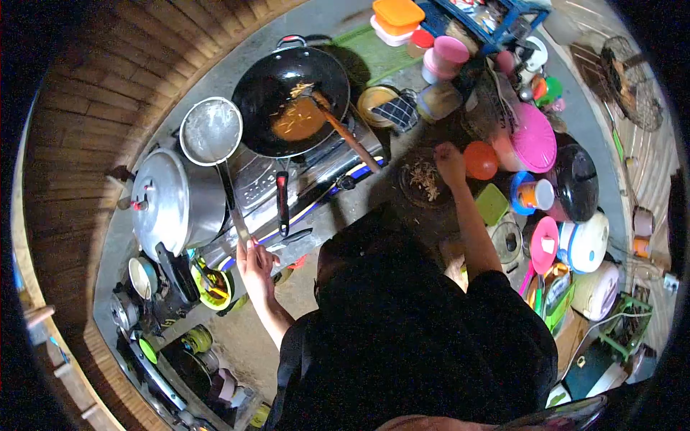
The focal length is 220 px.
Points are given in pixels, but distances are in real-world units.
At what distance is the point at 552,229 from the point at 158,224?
3.952 ft

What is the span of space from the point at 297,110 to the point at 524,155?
652 millimetres

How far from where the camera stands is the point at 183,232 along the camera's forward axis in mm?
409

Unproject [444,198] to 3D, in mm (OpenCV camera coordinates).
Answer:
(306, -80, 653)

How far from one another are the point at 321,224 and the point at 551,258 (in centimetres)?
86.9

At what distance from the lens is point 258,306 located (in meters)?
0.34

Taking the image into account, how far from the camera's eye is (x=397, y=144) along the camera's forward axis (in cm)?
66.5

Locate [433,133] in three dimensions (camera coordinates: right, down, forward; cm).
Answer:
(27.3, -29.1, 62.6)

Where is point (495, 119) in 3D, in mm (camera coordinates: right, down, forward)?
(465, -332, 525)

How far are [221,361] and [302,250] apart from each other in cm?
173.1

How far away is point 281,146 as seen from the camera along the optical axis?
1.843 ft

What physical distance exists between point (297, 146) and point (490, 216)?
2.063 ft

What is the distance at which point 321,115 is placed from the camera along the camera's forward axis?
54.4 centimetres

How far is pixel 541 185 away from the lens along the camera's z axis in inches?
17.07

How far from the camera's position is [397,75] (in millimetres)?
629

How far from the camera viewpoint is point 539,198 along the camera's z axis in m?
0.45

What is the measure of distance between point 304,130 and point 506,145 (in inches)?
24.87

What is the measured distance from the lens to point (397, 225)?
0.69 metres
